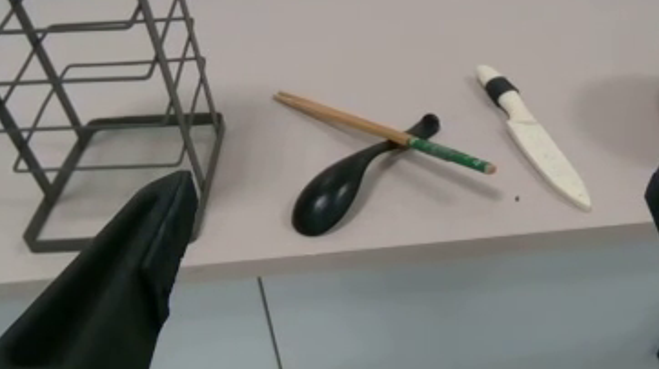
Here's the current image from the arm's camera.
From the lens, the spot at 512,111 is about 50.7 cm away.
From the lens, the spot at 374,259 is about 40.6 cm away.
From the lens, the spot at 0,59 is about 67.3 cm away.
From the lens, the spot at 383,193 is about 44.9 cm away.
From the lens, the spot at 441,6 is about 72.1 cm away.
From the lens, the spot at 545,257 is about 43.1 cm away.
